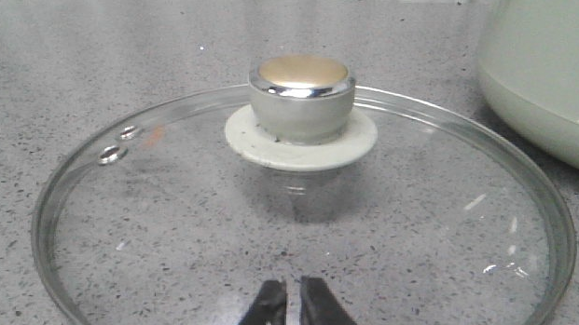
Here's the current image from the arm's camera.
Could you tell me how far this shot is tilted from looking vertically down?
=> 60 deg.
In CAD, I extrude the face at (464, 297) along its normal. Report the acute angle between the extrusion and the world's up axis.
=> 0 deg.
